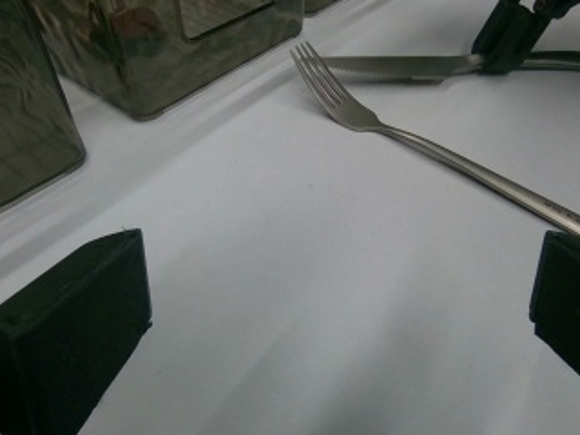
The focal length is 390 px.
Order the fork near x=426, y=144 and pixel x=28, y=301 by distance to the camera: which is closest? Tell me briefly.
Should be pixel x=28, y=301.
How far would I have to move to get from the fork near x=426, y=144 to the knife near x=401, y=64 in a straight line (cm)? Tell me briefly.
About 7.2 centimeters apart.
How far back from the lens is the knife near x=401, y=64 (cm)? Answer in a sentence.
Its depth is about 25.5 centimeters.
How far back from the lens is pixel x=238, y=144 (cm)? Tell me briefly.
Looks like 21.0 centimeters.
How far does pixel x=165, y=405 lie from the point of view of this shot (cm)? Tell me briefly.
12.9 centimeters from the camera.
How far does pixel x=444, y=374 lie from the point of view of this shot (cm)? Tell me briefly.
About 14.0 centimeters from the camera.
